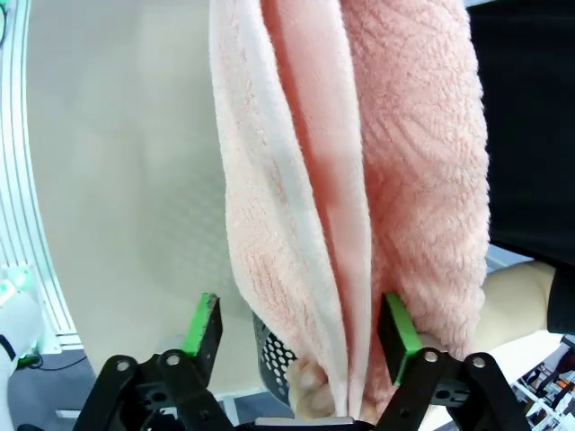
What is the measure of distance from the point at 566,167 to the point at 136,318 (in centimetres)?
69.2

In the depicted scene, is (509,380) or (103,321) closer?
(103,321)

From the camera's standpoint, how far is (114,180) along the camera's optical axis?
0.46 m

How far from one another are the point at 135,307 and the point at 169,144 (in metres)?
0.29

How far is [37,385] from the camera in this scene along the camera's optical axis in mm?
1403

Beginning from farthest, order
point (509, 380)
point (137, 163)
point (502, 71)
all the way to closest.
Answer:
point (509, 380)
point (137, 163)
point (502, 71)

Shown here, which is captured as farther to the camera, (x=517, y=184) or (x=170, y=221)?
(x=170, y=221)

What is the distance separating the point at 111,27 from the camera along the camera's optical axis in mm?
395

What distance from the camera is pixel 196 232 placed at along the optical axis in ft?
1.72

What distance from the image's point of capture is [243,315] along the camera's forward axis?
23.19 inches

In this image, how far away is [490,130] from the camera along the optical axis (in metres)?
0.35

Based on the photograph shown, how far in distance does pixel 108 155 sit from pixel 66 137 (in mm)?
83

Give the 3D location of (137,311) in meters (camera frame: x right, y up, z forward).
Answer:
(-0.273, -0.163, 0.531)

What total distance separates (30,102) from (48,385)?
6.315ft

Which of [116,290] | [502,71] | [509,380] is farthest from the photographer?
[509,380]

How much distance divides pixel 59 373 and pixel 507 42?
2.29 metres

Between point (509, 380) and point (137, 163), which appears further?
point (509, 380)

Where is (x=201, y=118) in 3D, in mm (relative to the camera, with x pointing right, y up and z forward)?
(-136, 160, 479)

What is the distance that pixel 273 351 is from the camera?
37.4 cm

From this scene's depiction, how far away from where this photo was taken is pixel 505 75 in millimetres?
312

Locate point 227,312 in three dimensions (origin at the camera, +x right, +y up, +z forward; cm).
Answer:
(-11.3, -16.8, 58.0)

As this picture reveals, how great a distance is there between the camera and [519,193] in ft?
1.10

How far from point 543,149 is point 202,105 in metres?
0.48
